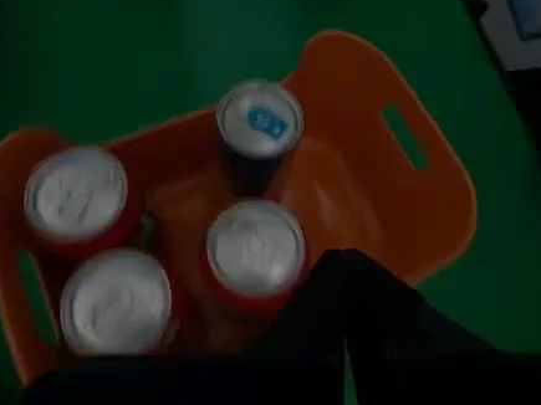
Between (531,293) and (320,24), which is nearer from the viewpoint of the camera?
(531,293)

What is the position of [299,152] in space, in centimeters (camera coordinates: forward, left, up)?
(39.0, -2.8, 4.9)

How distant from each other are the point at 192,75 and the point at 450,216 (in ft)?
0.94

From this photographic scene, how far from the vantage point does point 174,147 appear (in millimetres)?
333

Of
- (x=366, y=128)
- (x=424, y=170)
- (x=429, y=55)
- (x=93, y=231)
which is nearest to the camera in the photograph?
(x=93, y=231)

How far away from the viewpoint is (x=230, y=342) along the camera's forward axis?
1.066ft

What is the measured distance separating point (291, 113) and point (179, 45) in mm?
231

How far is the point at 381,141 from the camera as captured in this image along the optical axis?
0.33 m

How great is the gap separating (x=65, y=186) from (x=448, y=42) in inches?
16.86

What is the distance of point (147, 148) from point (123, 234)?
10.0cm

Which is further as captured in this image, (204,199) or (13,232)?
(204,199)

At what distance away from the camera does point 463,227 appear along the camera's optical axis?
0.844 ft

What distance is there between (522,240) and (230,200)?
11.16 inches

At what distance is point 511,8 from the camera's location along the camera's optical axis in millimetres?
682

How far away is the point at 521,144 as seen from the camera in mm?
411

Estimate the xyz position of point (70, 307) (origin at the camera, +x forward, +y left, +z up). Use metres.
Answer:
(0.214, 0.102, -0.054)

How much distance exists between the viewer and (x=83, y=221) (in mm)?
229

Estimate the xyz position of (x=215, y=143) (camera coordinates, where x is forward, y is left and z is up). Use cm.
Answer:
(35.6, 4.7, 5.2)

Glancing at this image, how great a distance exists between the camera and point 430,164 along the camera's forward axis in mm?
288

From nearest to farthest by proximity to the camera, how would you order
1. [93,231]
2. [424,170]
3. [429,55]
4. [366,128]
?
[93,231]
[424,170]
[366,128]
[429,55]

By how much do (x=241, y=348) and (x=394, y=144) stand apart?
20.5cm

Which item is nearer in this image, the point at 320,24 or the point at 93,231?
the point at 93,231

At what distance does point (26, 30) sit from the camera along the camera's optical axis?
419mm
